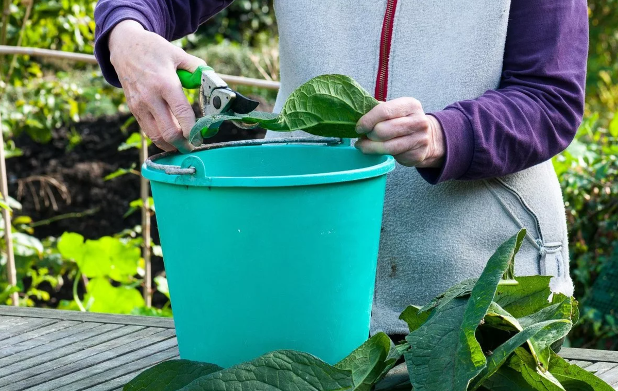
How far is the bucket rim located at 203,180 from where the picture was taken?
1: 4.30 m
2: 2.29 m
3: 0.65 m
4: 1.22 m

4

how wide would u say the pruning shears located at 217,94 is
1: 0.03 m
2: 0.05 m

2

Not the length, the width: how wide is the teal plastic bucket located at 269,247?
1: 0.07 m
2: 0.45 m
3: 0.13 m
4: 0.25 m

4

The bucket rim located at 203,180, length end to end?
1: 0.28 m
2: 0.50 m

1

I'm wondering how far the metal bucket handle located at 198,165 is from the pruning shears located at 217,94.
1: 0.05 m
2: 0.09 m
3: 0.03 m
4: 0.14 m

4

